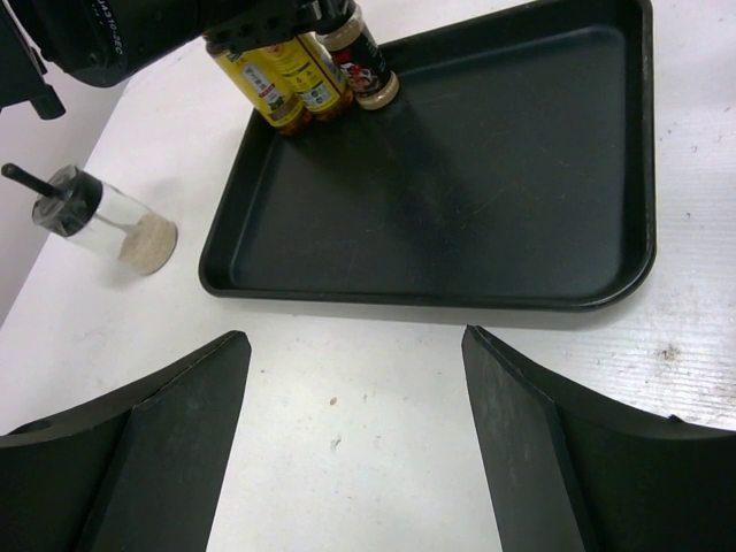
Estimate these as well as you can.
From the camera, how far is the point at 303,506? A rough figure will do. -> 29cm
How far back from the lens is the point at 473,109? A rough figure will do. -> 35cm
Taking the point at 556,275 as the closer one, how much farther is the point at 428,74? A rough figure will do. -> 12cm
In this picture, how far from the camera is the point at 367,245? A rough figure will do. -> 35cm
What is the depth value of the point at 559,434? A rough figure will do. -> 7cm
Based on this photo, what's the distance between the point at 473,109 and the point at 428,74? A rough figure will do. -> 7cm
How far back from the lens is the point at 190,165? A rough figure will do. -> 52cm
